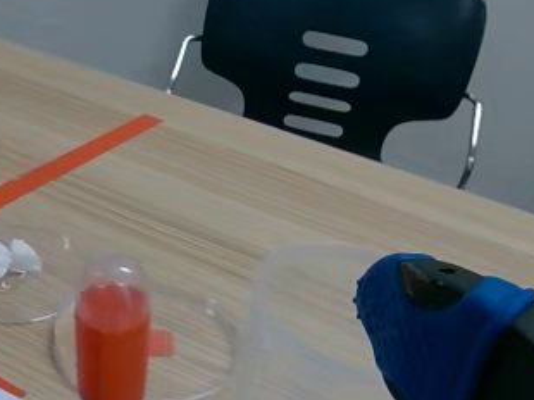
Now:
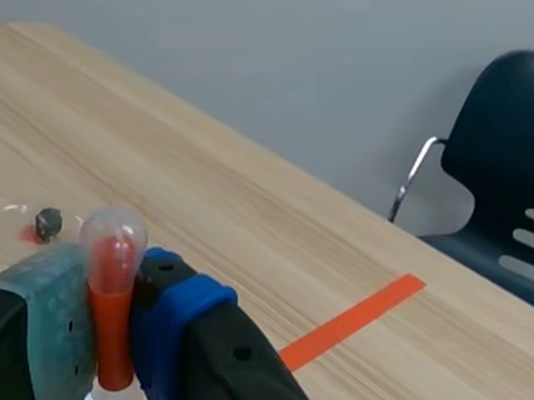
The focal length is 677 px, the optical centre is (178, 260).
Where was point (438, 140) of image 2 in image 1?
[194, 38]
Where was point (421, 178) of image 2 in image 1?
[185, 79]
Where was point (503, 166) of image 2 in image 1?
[258, 53]
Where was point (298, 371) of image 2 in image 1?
[17, 200]
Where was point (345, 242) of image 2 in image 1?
[76, 97]
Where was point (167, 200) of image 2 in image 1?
out of view
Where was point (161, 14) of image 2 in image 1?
out of view
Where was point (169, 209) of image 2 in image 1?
out of view
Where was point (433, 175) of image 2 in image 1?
[198, 75]
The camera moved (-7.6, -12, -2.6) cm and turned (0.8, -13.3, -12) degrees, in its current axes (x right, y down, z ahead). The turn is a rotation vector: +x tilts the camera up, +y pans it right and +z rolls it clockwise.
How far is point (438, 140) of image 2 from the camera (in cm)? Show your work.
In image 1: (194, 38)
Lens distortion: small
Without the rotation = (194, 38) rotated by (-0.8, 13.3, 12) degrees = (401, 65)
Shift in y = 65 - 140 = -75 px
Pixels from centre = 65 - 260 = -195 px
Depth = (focal length * move down - pixels from centre * move ahead) / shift = (677 * (-12) - (-195) * (-2.6)) / (-75) = (-8124 - 507) / (-75) = -8631 / (-75) = 115.1 cm
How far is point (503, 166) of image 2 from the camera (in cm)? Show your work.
In image 1: (258, 53)
Lens distortion: small
Without the rotation = (258, 53) rotated by (-0.8, 13.3, 12) degrees = (467, 90)
Shift in y = 90 - 166 = -76 px
Pixels from centre = 90 - 260 = -170 px
Depth = (focal length * move down - pixels from centre * move ahead) / shift = (677 * (-12) - (-170) * (-2.6)) / (-76) = (-8124 - 442) / (-76) = -8566 / (-76) = 112.7 cm
